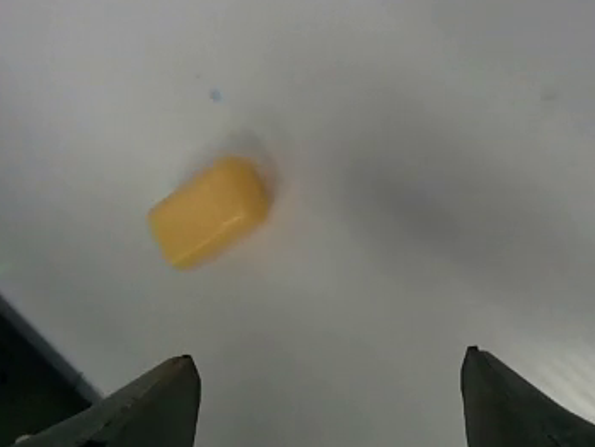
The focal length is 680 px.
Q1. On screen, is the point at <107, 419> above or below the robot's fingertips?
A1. below

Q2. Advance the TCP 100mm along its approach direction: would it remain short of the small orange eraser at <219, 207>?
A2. no

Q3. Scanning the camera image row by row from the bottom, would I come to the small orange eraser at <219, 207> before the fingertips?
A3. no

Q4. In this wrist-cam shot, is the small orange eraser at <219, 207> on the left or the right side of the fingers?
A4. left

